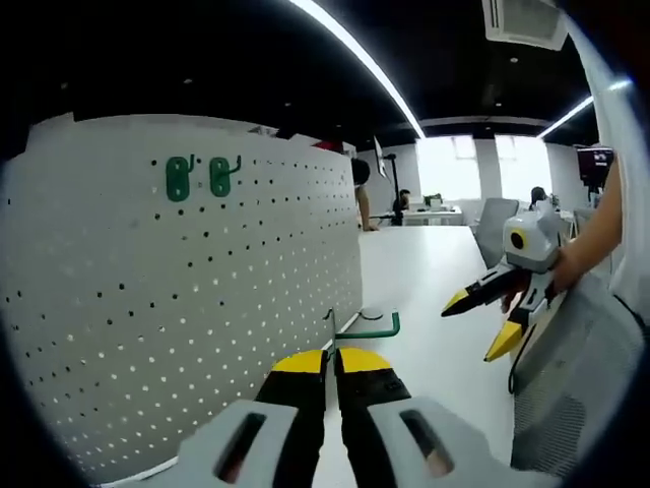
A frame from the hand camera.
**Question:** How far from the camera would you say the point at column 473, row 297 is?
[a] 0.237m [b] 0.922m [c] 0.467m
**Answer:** a

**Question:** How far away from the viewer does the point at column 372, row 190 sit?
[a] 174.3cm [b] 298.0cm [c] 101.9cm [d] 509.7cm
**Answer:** d

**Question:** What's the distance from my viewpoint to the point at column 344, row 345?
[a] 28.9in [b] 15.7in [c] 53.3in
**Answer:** b

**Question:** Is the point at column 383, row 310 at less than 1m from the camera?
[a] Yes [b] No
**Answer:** a

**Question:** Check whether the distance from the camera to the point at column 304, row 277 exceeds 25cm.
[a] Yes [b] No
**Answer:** a

